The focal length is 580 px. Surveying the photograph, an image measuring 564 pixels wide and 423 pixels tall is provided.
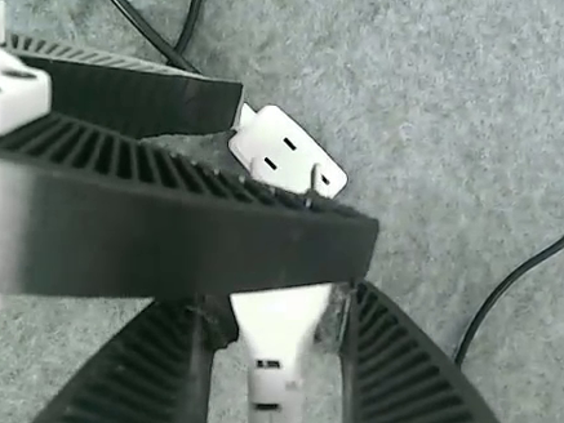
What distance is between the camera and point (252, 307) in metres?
0.114

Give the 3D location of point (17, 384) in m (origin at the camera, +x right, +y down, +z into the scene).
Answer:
(-0.111, 0.073, 0.256)

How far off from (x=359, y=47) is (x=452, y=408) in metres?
0.213

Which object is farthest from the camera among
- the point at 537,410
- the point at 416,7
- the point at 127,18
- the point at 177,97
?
the point at 537,410

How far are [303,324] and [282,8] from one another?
0.186 metres

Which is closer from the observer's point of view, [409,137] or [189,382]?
[189,382]

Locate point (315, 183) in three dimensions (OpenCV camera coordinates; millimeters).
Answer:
(15, -12, 254)

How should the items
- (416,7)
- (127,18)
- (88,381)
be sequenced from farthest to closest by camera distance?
(416,7) → (127,18) → (88,381)

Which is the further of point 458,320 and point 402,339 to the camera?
point 458,320

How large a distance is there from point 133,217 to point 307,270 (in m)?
0.036

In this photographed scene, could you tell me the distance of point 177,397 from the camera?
0.094m

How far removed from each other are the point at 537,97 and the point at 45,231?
273mm

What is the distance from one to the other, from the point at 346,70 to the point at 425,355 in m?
0.194

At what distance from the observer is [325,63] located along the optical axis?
0.268 m

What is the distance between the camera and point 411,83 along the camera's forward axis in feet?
0.912

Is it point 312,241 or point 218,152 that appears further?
point 218,152

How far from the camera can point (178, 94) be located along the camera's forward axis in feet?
0.543

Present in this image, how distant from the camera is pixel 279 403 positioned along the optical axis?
0.394 ft

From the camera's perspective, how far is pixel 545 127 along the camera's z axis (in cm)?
29.5

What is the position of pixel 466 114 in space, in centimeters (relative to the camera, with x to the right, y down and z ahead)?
(9.3, -4.9, 28.6)

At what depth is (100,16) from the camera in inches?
9.76

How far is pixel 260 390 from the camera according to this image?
120 mm

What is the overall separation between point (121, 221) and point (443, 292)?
23.3cm
